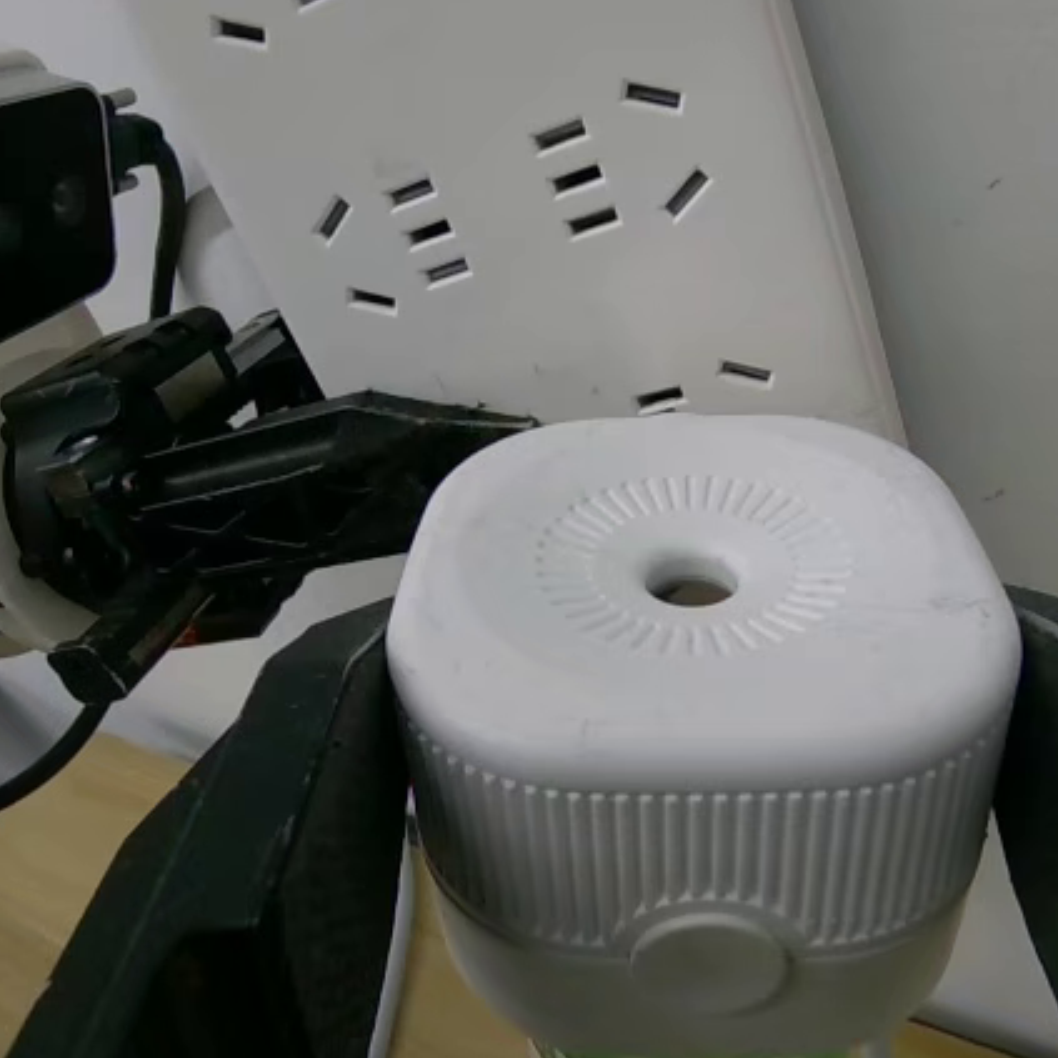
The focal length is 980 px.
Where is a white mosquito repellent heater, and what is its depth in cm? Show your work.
Pixel: (696, 669)
Edges: (408, 766), (999, 766)
Apparent size = 999 - 408 = 591 px
Real size ≈ 4.9 cm
Distance from the camera = focal length * real size / apparent size = 980 * 4.9 / 591 = 8.1 cm
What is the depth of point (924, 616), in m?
0.08
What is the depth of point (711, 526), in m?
0.10
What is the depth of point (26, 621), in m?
0.18
